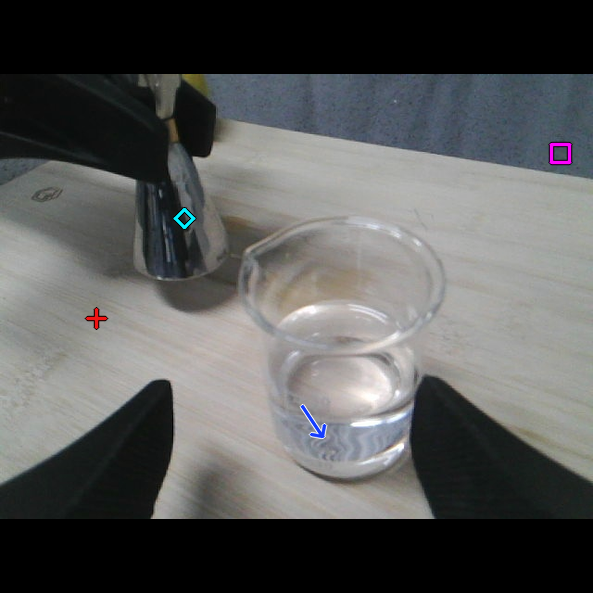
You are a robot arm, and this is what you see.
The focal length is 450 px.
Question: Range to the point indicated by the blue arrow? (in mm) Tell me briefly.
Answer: 141 mm, roughly.

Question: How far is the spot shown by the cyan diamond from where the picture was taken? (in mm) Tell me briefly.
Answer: Roughly 174 mm from the viewpoint.

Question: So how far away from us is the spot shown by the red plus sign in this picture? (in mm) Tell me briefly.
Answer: About 191 mm from the camera.

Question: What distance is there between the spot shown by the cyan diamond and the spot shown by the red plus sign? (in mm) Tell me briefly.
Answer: roughly 59 mm

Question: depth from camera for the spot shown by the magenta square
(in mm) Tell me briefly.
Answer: About 432 mm.

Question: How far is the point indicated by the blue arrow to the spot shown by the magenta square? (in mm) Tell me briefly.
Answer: That's roughly 414 mm.

